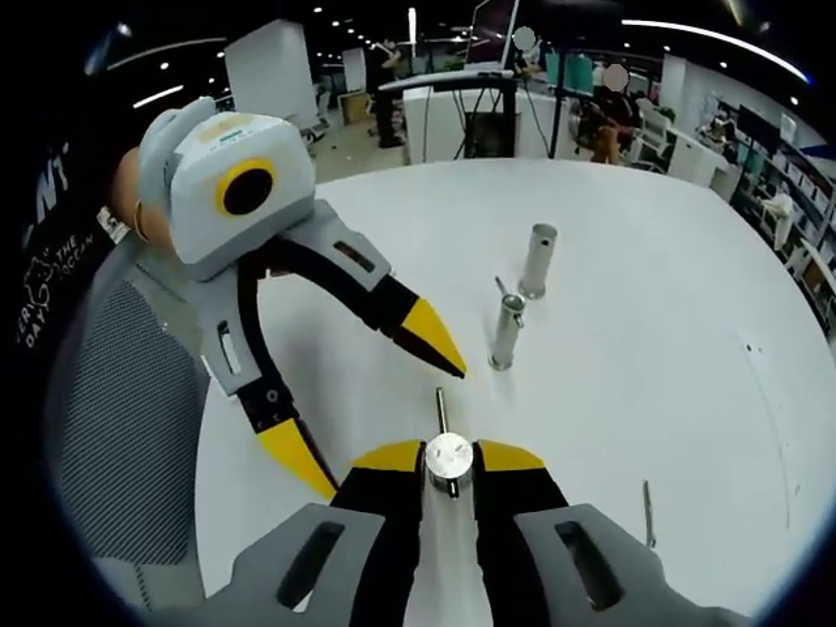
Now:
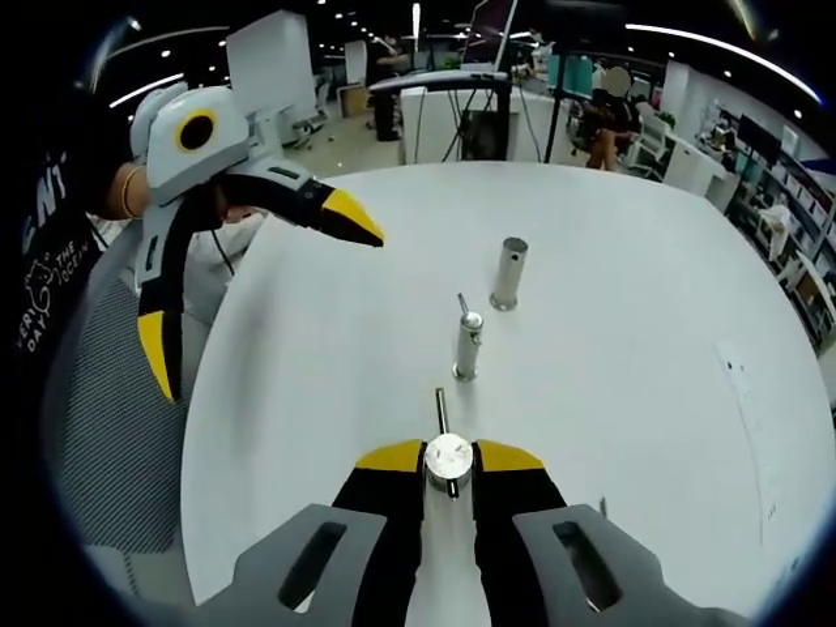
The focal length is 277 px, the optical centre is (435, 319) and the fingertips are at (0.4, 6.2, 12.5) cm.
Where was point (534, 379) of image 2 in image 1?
[569, 366]
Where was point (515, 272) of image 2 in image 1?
[544, 258]
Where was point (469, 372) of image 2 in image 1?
[506, 360]
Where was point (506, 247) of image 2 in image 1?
[535, 232]
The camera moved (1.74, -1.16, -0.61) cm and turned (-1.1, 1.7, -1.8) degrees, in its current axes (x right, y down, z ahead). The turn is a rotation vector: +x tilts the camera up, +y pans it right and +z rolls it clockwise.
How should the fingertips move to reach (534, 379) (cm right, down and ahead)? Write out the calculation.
In image 1: (569, 366)
Lens distortion: too large to triangulate
Depth ≈ 19.8 cm
Right of the camera ≈ 7.6 cm
Down from the camera ≈ 4.6 cm
From the fingertips = (right, down, depth) − fingertips = (7.6, 4.6, 19.8) − (0.4, 6.2, 12.5) = (7.2, -1.6, 7.3) cm
Between the fingers? no
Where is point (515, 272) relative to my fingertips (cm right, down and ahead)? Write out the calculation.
In image 1: (544, 258)
Lens distortion: too large to triangulate
Depth ≈ 20.6 cm
Right of the camera ≈ 6.2 cm
Down from the camera ≈ -3.6 cm
From the fingertips = (right, down, depth) − fingertips = (6.2, -3.6, 20.6) − (0.4, 6.2, 12.5) = (5.8, -9.8, 8.1) cm
Between the fingers? no
